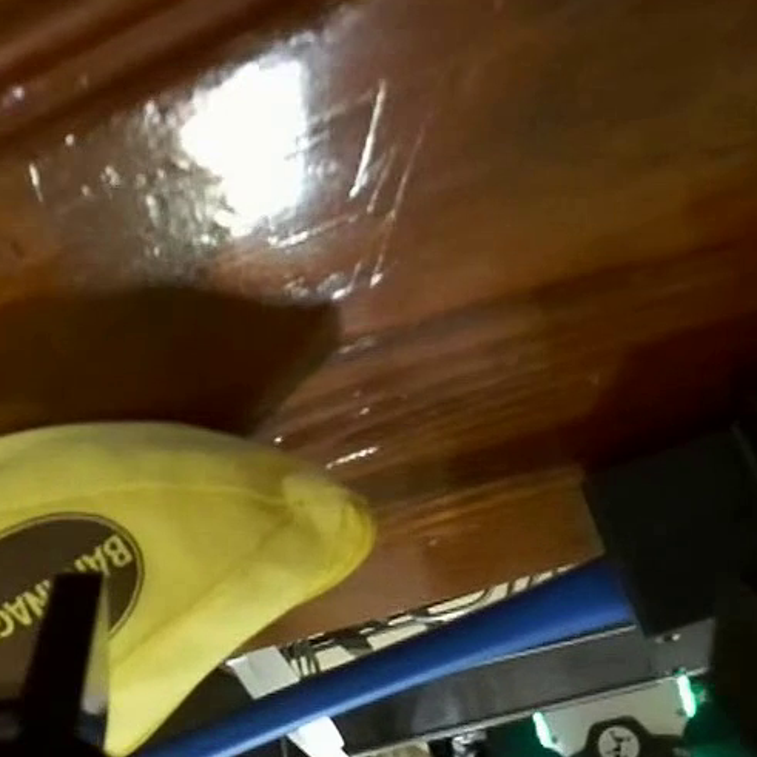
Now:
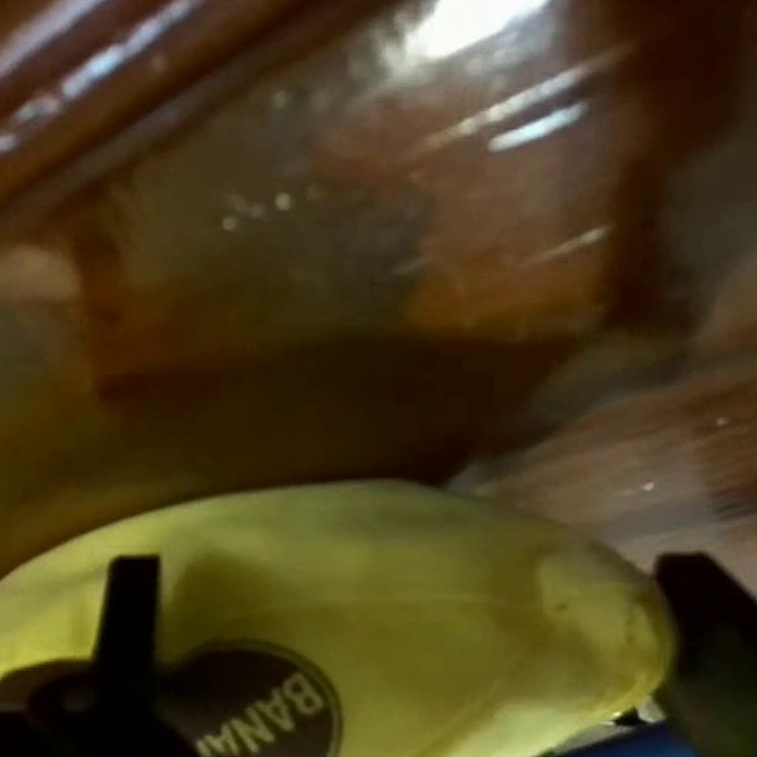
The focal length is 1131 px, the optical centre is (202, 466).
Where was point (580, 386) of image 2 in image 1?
[314, 352]
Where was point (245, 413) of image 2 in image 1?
[89, 348]
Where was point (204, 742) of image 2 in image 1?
[42, 585]
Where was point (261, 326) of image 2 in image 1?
[113, 271]
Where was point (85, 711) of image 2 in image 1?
on the gripper
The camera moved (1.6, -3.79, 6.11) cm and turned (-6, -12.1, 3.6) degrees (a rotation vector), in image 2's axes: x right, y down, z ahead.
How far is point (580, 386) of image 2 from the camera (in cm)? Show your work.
Same point in image 1: (314, 352)
Lens distortion: small
With the camera's turn undone = (314, 352) rotated by (6, 12.1, -3.6) degrees = (556, 207)
Shift in y = 207 − 386 = -179 px
Pixels from centre = 207 − 466 = -259 px
Depth = (focal length × move down − pixels from centre × move ahead) ÷ shift = (1131 × (-3.79) − (-259) × 6.11) ÷ (-179) = (-4286.49 − (-1582.49)) ÷ (-179) = -2704 ÷ (-179) = 15.1 cm
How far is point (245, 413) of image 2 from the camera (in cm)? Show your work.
Same point in image 1: (89, 348)
Lens distortion: small
With the camera's turn undone = (89, 348) rotated by (6, 12.1, -3.6) degrees = (318, 226)
Shift in y = 226 − 413 = -187 px
Pixels from centre = 226 − 466 = -240 px
Depth = (focal length × move down − pixels from centre × move ahead) ÷ shift = (1131 × (-3.79) − (-240) × 6.11) ÷ (-187) = (-4286.49 − (-1466.4)) ÷ (-187) = -2820.09 ÷ (-187) = 15.1 cm
